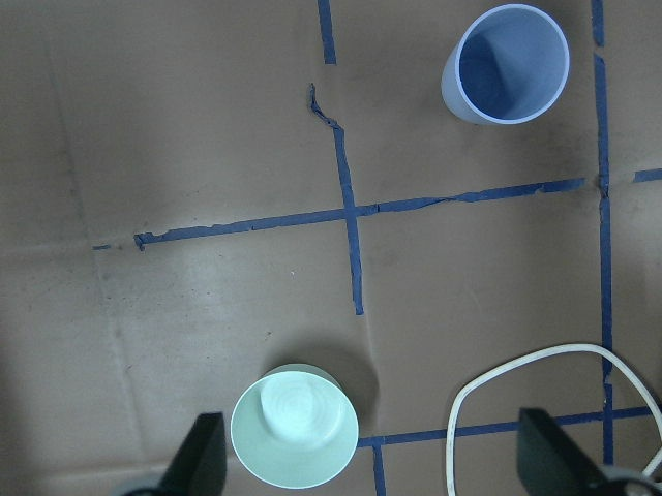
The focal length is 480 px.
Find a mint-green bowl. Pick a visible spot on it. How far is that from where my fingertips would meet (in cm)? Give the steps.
Where the fingertips would meet: pixel (369, 424), depth ≈ 16.0 cm
Mint-green bowl: pixel (296, 425), depth ≈ 48.9 cm
Ahead = object depth - fingertip depth = 48.9 - 16.0 = 32.9 cm
Right of the fingertips ≈ -5.3 cm
Down from the fingertips ≈ 12.5 cm
Straight-line distance = √(ahead² + right² + down²) = √(32.9² + (-5.3)² + 12.5²) = 35.6 cm
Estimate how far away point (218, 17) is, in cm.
42.1
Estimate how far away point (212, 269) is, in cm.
46.3
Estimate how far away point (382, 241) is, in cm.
45.6
